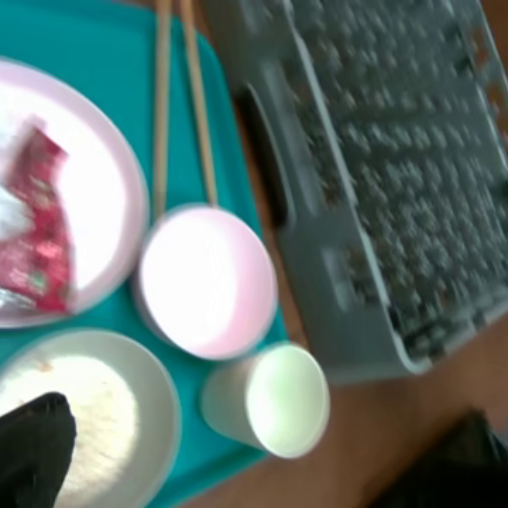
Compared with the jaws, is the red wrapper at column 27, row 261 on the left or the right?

left

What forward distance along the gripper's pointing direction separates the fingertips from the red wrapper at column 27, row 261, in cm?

about 18.1 centimeters

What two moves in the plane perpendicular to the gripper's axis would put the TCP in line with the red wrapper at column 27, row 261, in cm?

left by 16.5 centimeters / down by 5.6 centimeters

